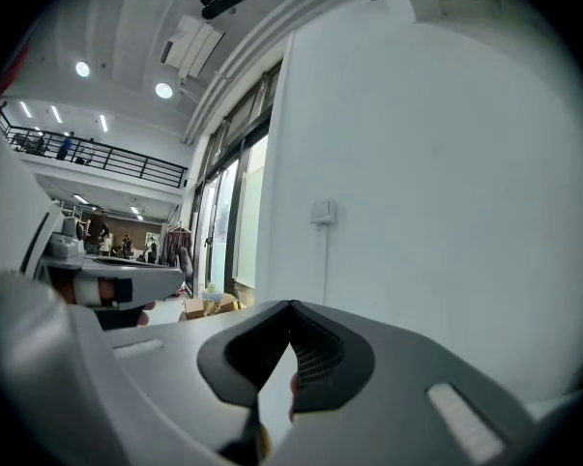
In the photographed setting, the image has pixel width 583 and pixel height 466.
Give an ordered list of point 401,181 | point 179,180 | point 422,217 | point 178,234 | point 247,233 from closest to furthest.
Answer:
1. point 422,217
2. point 401,181
3. point 247,233
4. point 178,234
5. point 179,180

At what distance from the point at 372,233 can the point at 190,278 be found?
3.194 m

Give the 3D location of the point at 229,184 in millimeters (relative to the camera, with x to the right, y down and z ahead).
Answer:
(-904, -711, 1973)

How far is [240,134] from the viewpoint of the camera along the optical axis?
175.7 cm

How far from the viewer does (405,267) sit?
0.321 metres

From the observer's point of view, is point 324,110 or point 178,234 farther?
point 178,234

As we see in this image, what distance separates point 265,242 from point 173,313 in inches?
93.90

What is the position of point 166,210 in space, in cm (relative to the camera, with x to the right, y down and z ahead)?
(-390.3, -69.5, 371.4)

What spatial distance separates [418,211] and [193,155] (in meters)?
4.883

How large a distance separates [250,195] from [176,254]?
84.84 inches

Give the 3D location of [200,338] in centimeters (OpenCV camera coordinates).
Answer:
(-3.9, 4.6, 4.9)

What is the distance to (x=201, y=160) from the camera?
3508 millimetres

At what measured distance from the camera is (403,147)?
339 millimetres

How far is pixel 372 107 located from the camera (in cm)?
40.3

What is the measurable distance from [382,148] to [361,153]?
74 mm

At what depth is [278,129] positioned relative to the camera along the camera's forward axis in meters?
0.766

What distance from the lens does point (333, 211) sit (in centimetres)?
47.9

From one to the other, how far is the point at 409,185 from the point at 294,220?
1.406ft

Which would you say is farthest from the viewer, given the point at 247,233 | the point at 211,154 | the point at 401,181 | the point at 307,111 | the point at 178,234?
the point at 211,154

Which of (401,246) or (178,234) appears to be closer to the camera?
(401,246)

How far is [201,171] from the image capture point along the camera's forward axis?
11.279 ft

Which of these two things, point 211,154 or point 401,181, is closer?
point 401,181

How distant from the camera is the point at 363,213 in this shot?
16.55 inches
